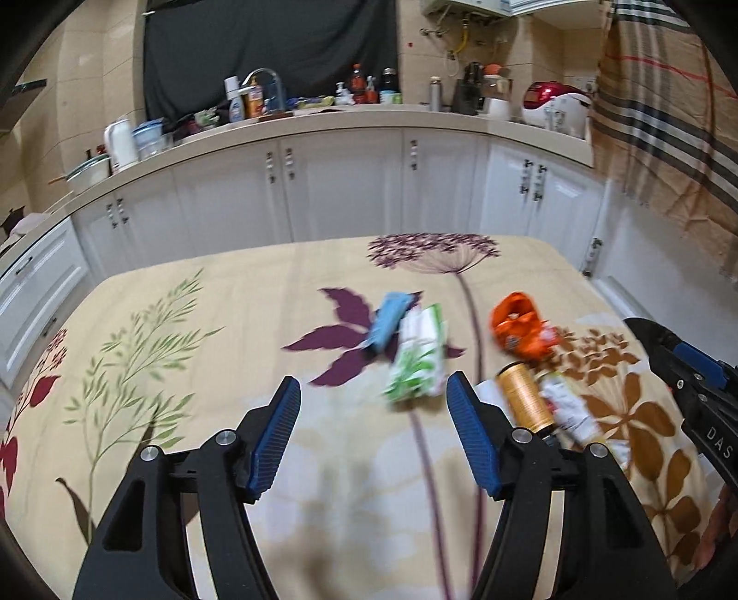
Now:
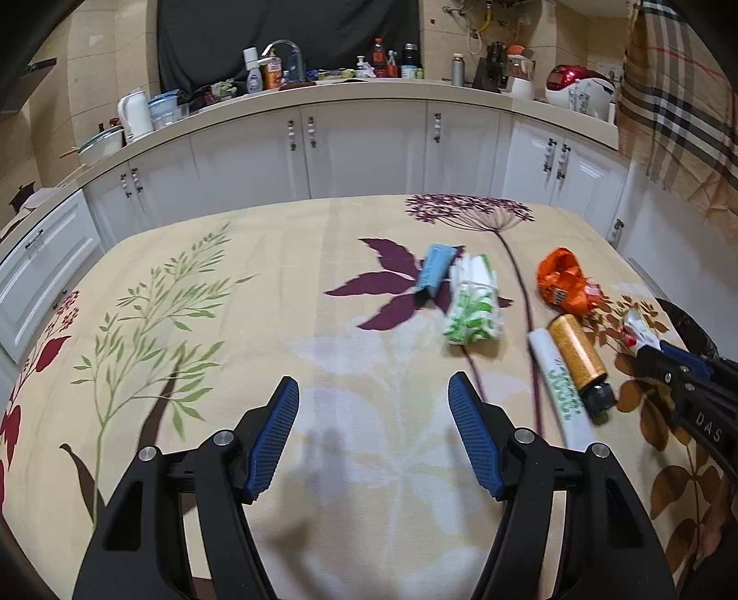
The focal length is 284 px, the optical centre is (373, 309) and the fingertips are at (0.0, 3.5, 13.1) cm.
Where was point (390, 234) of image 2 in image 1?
[349, 282]
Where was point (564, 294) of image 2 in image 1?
[516, 341]
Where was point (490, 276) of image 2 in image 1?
[438, 328]
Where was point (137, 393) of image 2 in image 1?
[122, 437]
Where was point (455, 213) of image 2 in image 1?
[416, 255]
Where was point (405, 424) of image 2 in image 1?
[346, 476]
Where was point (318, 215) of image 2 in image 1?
[283, 263]
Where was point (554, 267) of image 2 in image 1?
[507, 314]
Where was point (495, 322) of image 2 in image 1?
[436, 379]
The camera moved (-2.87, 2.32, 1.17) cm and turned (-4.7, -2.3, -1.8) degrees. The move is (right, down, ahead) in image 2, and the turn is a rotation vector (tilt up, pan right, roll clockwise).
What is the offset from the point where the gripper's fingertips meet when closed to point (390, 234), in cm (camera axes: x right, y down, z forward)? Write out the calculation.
Match in image 1: (349, 282)
Lens distortion: small
With the camera's turn undone = (349, 282) rotated by (4.7, 2.3, 1.8) degrees = (361, 258)
Parallax in x = 361 - 390 = -29 px
Pixels from centre = 361 - 373 = -12 px
Depth = (focal length * move right - pixels from centre * move ahead) / parallax = (284 * (-2.87) - (-12) * 1.17) / (-29) = (-815.08 - (-14.04)) / (-29) = -801.04 / (-29) = 27.6 cm
Right of the camera: about 1.8 cm
Down from the camera: about -7.5 cm
Offset = (right, down, depth) - fingertips = (1.8, -7.5, 27.6) - (0.0, 3.5, 13.1) = (1.8, -11.0, 14.5) cm
Between the fingers? no
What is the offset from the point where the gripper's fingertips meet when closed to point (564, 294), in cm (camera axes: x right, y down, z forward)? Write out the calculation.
Match in image 1: (516, 341)
Lens distortion: too large to triangulate
Depth by eye: about 17.8 cm
Right of the camera: about 14.4 cm
Down from the camera: about -1.1 cm
Offset = (right, down, depth) - fingertips = (14.4, -1.1, 17.8) - (0.0, 3.5, 13.1) = (14.4, -4.6, 4.7) cm
Between the fingers? no
